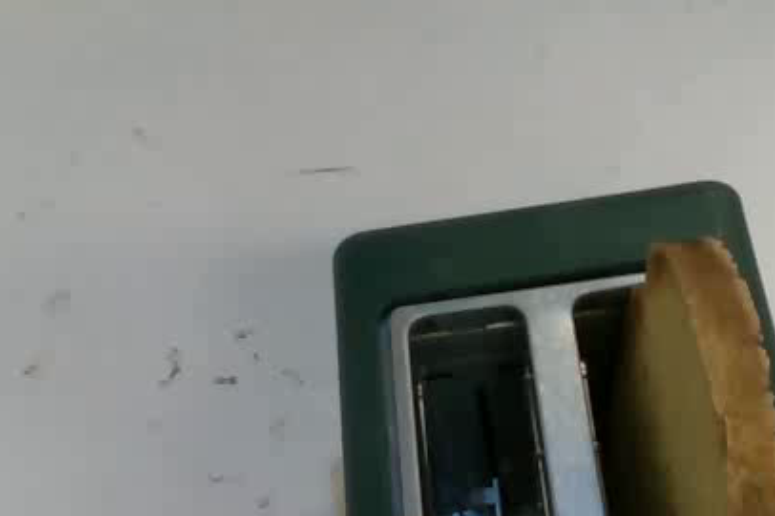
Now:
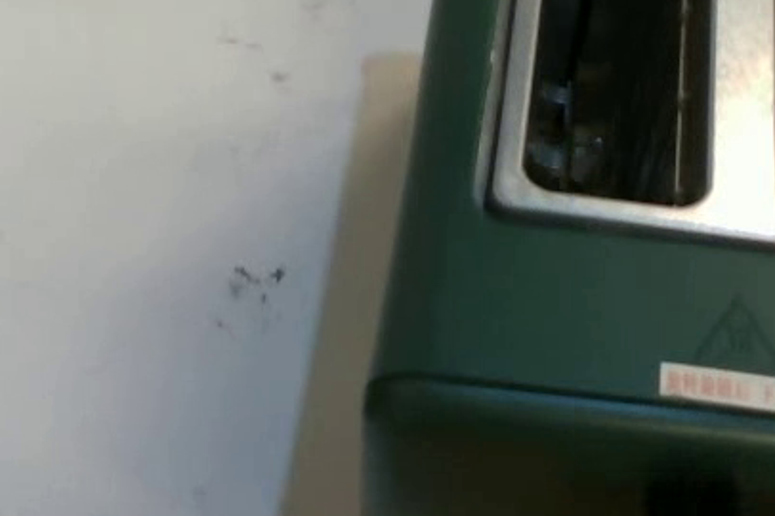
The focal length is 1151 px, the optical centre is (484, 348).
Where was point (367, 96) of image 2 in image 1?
[339, 499]
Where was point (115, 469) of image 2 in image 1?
out of view
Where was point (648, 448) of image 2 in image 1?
out of view
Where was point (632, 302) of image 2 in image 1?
out of view
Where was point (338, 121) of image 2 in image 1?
out of view
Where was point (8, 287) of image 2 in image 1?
out of view
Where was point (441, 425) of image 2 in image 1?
out of view
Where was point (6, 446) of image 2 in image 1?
out of view
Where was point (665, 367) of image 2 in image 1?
out of view
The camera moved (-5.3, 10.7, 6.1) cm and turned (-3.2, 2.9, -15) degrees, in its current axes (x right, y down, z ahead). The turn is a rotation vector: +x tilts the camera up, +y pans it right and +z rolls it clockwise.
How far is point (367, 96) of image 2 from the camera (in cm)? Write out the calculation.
In image 1: (339, 499)
Lens distortion: small
Without the rotation = (339, 499) rotated by (3.2, -2.9, 15) degrees = (255, 385)
Parallax in y = 385 - 96 = 289 px
Pixels from centre = 385 - 348 = 37 px
Depth = (focal length * move down - pixels from centre * move ahead) / parallax = (1151 * 10.7 - 37 * 6.1) / 289 = (12315.7 - 225.7) / 289 = 12090 / 289 = 41.8 cm
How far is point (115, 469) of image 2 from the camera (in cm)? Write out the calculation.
In image 1: out of view, so can't triangulate
Depth ~ 34.5 cm
